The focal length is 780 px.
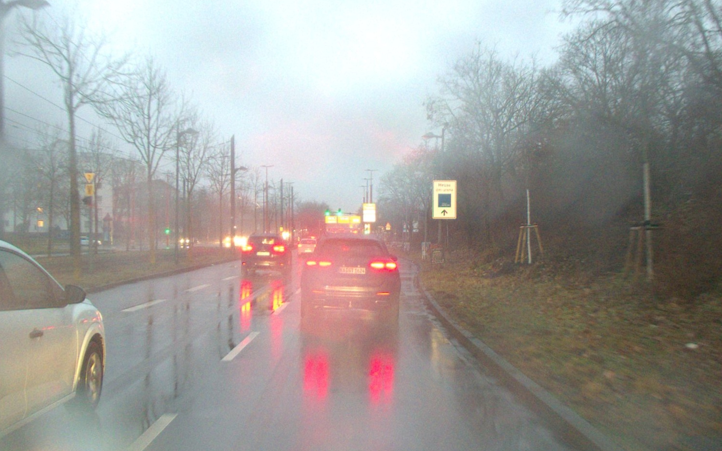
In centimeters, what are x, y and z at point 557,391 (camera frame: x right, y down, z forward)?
(189, 152, 749)

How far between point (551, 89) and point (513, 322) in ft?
77.8

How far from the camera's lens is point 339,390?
13441mm

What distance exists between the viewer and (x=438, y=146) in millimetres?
36282

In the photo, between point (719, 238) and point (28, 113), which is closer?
point (719, 238)

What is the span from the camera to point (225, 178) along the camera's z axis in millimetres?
50962

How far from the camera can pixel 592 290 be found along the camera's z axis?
49.4 ft

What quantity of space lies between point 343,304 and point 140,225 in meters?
16.6

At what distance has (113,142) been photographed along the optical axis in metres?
27.8

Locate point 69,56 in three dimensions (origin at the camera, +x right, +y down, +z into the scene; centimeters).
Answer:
(-827, -458, 2192)

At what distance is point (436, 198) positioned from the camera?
36437mm

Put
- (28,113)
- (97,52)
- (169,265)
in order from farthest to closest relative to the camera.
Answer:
(169,265), (28,113), (97,52)

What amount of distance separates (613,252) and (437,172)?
763 inches

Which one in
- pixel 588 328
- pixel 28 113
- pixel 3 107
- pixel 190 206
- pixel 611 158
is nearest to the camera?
pixel 588 328

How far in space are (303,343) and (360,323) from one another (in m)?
1.05

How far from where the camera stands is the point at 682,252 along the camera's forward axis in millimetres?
12859

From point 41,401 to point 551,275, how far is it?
16.8m

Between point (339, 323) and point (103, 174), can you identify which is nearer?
point (339, 323)

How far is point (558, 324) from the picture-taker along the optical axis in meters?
13.1

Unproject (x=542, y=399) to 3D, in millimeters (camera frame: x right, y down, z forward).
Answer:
(1655, 1514, 7098)

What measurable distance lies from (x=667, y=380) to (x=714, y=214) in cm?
538

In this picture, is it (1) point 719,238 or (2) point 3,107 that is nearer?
(1) point 719,238

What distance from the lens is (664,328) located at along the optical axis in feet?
36.4
